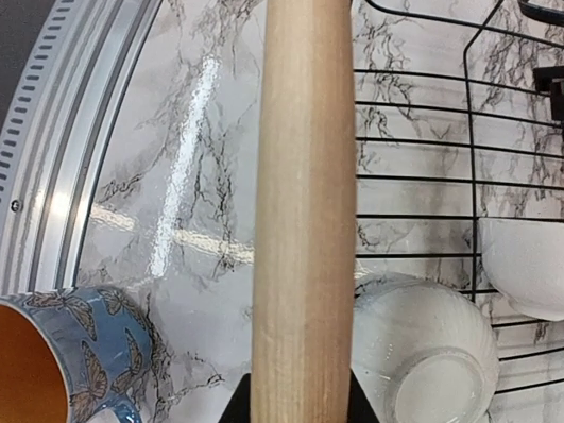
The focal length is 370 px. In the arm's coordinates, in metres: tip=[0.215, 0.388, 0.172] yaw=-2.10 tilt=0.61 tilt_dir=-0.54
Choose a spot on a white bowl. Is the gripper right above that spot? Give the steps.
White bowl: pixel (559, 272)
Spot straight below the gripper: (293, 384)
Offset right in the image ≈ 0.128 m
Offset up in the image ≈ 0.024 m
Image right, in the arm's axes = (cos(yaw), sin(yaw)) = (cos(-2.10), sin(-2.10)) = (-0.505, -0.863)
Image up, in the arm's axes = (-sin(yaw), cos(yaw)) = (0.863, -0.505)
Move = offset right × image right + offset up × image up = 0.128 × (-0.505, -0.863) + 0.024 × (0.863, -0.505) = (-0.044, -0.123) m
Target = tip + move = (0.215, 0.388) + (-0.044, -0.123) = (0.171, 0.265) m
Distance to move = √((-0.044)² + (-0.123)²) = 0.131 m
Lined up (within 0.02 m)? 0.131 ≥ 0.02, so no
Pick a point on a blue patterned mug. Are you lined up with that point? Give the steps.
Blue patterned mug: pixel (46, 384)
Spot straight below the gripper: (293, 384)
Offset right in the image ≈ -0.165 m
Offset up in the image ≈ -0.057 m
Image right, in the arm's axes = (cos(yaw), sin(yaw)) = (cos(-2.10), sin(-2.10)) = (-0.505, -0.863)
Image up, in the arm's axes = (-sin(yaw), cos(yaw)) = (0.863, -0.505)
Move = offset right × image right + offset up × image up = -0.165 × (-0.505, -0.863) + (-0.057) × (0.863, -0.505) = (0.034, 0.171) m
Target = tip + move = (0.215, 0.388) + (0.034, 0.171) = (0.249, 0.559) m
Distance to move = √(0.034² + 0.171²) = 0.174 m
Lined up (within 0.02 m)? 0.174 ≥ 0.02, so no
